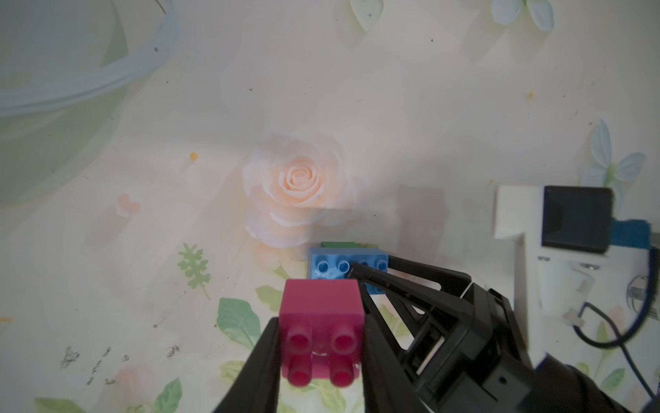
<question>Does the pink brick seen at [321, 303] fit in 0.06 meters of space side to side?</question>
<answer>yes</answer>
